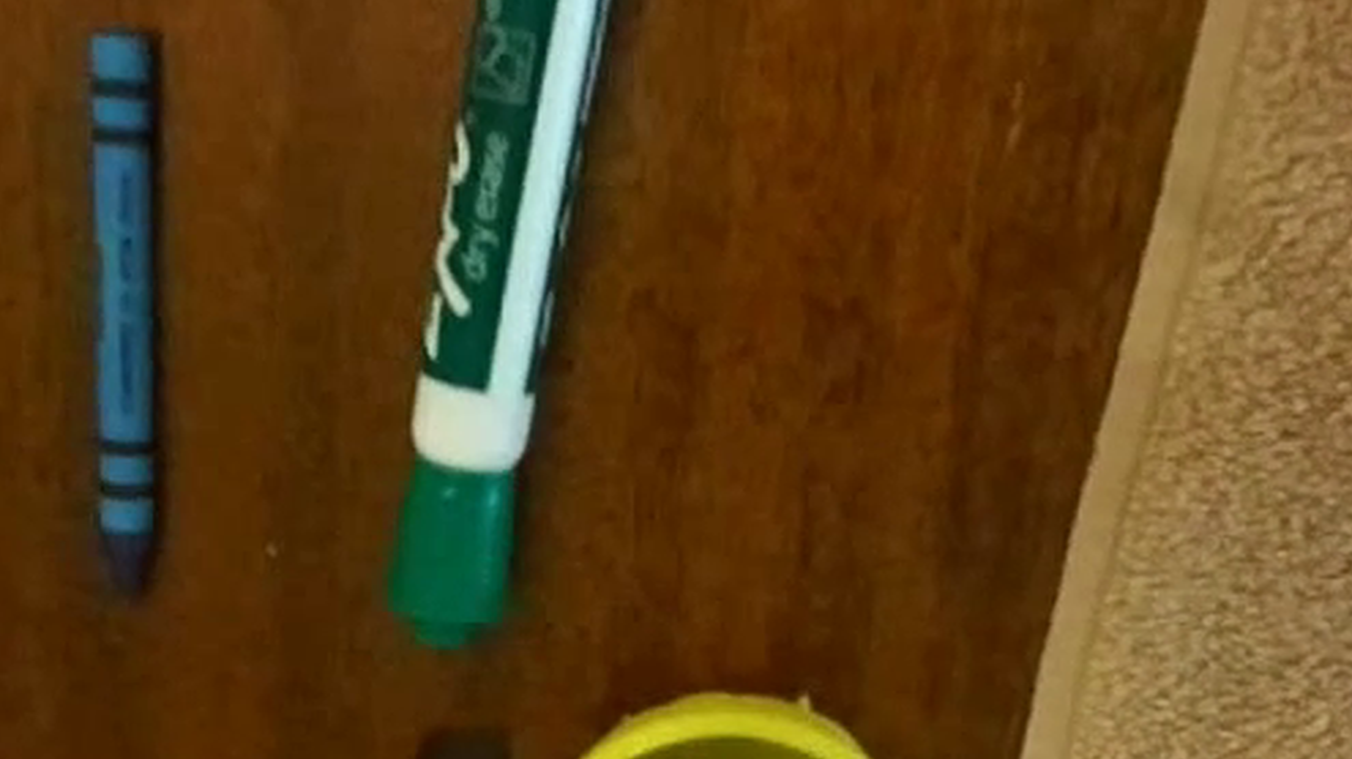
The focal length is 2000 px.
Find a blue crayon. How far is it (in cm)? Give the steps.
Location: (124, 53)
Edge pixels: (122, 31), (122, 593)
Span in pixels = 593 − 31 = 562 px
Actual span ≈ 8.5 cm
Depth = focal length × actual span ÷ span in pixels = 2000 × 8.5 ÷ 562 = 30.2 cm
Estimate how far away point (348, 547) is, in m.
0.311
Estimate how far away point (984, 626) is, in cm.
30.9
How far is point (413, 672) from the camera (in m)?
0.316
